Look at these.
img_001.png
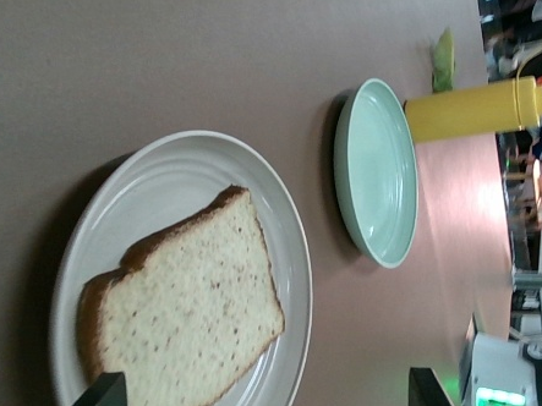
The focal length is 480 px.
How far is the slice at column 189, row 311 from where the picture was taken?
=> Looks like 26.1 centimetres.
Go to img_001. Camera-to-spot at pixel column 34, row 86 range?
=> That's 21.6 centimetres.
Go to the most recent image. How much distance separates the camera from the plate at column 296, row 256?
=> 35.2 centimetres from the camera.
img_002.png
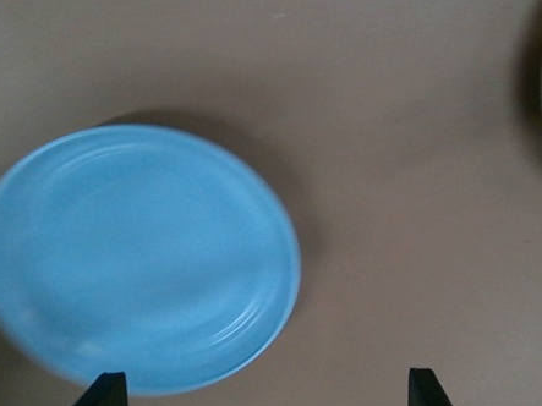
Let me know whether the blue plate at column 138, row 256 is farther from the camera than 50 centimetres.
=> No
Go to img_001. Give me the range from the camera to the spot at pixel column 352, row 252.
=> It's about 47.8 centimetres away.
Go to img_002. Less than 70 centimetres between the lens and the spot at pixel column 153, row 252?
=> Yes
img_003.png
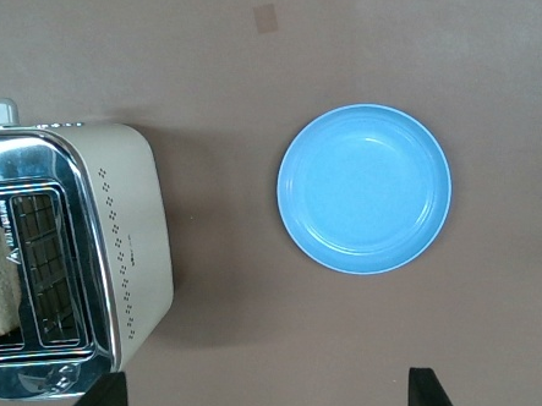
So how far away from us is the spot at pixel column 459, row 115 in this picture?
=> I'd say 53.1 centimetres.
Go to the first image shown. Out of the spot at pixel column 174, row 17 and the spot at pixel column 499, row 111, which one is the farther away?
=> The spot at pixel column 499, row 111 is farther.
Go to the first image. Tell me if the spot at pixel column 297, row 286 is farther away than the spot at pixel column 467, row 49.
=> No
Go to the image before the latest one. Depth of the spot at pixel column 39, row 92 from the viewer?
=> Roughly 28.9 centimetres.
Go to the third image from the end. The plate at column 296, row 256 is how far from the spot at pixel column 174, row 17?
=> Just about 18.2 centimetres.
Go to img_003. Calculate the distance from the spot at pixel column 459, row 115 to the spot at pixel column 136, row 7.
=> Around 39.0 centimetres.
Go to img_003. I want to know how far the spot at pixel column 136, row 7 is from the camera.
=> Depth: 54.8 centimetres.
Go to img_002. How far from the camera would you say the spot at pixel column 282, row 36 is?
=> Close to 28.0 centimetres.
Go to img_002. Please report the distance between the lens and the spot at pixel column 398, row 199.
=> About 32.4 centimetres.
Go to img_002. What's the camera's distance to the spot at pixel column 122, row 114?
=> 29.5 centimetres.
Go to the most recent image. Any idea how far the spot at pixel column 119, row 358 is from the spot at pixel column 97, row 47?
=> Close to 35.1 centimetres.
